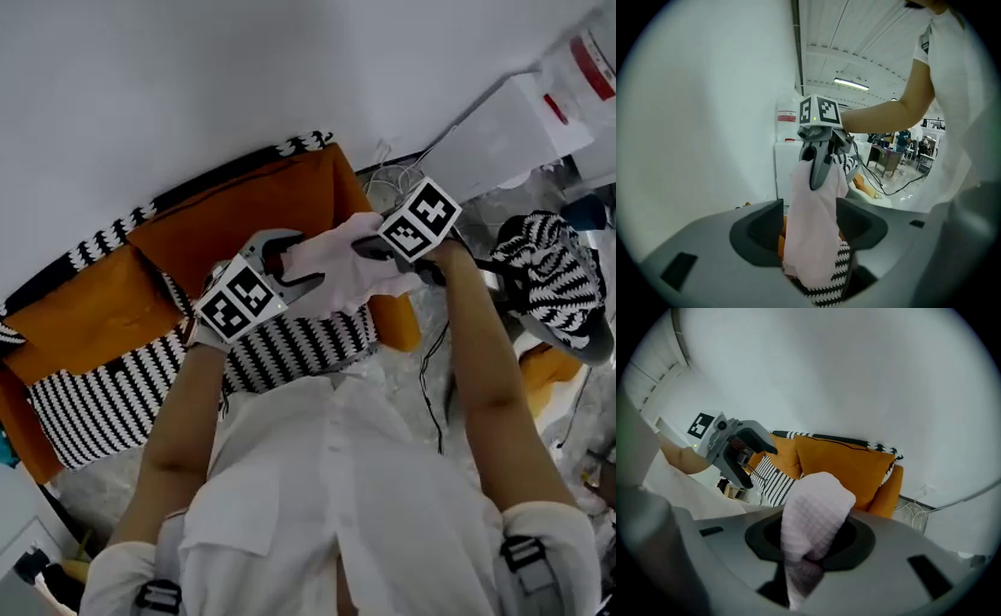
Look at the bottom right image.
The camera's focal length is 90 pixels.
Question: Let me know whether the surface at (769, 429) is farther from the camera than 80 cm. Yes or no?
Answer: yes

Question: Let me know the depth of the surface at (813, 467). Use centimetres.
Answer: 51.1 cm

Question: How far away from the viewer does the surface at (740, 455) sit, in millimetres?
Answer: 180 mm

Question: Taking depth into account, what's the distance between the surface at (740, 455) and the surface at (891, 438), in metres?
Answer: 0.514 m

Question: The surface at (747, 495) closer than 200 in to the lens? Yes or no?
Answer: yes

